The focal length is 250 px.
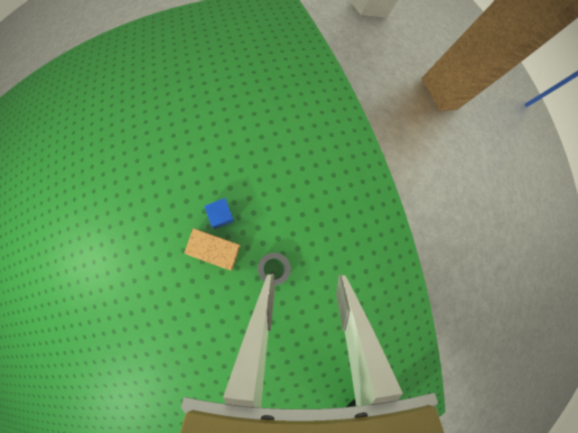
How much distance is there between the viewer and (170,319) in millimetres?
346

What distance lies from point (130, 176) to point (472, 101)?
2.452m

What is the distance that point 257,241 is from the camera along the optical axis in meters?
0.388

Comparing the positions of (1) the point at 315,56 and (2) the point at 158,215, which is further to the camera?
(1) the point at 315,56

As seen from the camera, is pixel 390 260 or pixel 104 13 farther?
pixel 104 13

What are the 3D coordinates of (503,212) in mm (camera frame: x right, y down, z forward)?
(1695, -32, 1476)

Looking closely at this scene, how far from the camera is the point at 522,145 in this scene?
169.1 cm

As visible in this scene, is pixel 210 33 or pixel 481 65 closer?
pixel 210 33

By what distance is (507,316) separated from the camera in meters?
1.345

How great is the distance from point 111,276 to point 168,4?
7.225ft

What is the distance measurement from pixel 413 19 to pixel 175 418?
305.6 centimetres

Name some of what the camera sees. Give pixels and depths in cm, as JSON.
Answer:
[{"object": "box", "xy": [212, 249], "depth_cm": 34.8}, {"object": "block", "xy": [219, 214], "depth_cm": 35.3}]

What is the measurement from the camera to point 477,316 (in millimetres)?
1298

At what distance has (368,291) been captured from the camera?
40.1cm

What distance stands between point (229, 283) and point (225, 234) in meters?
0.076

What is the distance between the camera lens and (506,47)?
784mm

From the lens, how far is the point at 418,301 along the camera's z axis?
16.22 inches

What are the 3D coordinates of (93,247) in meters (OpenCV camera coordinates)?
(-0.340, 0.054, 0.342)
